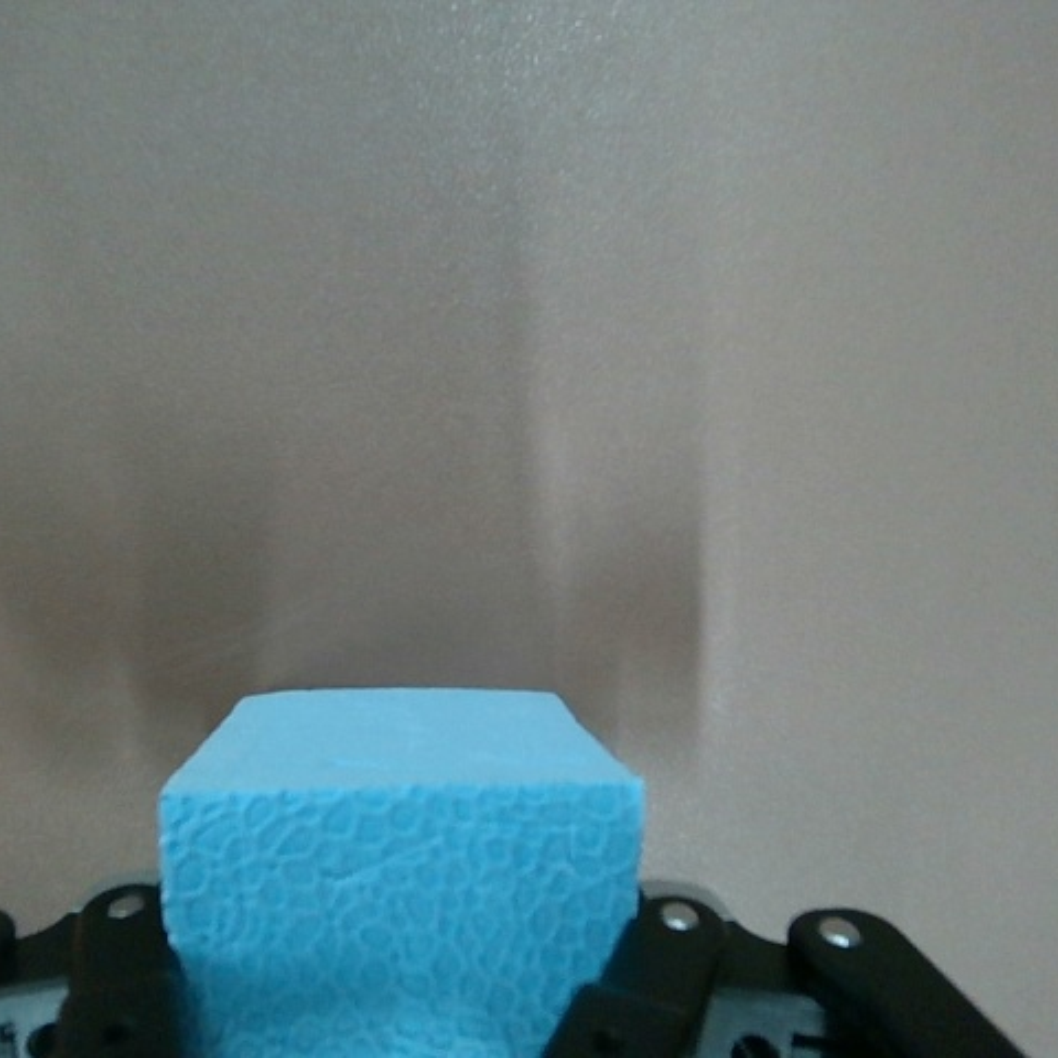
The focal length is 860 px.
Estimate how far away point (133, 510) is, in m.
0.159
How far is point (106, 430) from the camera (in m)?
0.157
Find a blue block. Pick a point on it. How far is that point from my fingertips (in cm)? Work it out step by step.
Where the fingertips would meet: pixel (405, 861), depth ≈ 16.4 cm
Blue block: pixel (400, 869), depth ≈ 10.2 cm
Ahead = object depth − fingertip depth = 10.2 − 16.4 = -6.2 cm
Right of the fingertips ≈ 0.3 cm
Down from the fingertips ≈ -2.3 cm
Distance = √(ahead² + right² + down²) = √((-6.2)² + 0.3² + (-2.3)²) = 6.6 cm
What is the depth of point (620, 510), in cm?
16.0
